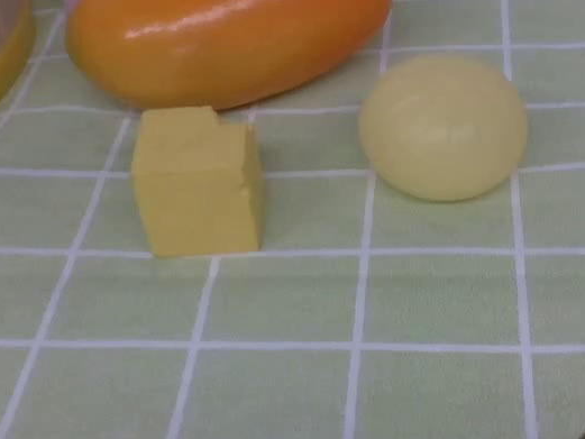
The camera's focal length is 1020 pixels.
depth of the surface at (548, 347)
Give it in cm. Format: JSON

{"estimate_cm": 28.5}

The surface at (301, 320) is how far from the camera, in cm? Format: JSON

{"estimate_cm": 30.5}

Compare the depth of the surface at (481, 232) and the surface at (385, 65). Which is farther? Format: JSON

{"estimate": "surface at (385, 65)"}

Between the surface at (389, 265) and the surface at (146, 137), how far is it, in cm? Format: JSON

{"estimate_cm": 8.7}

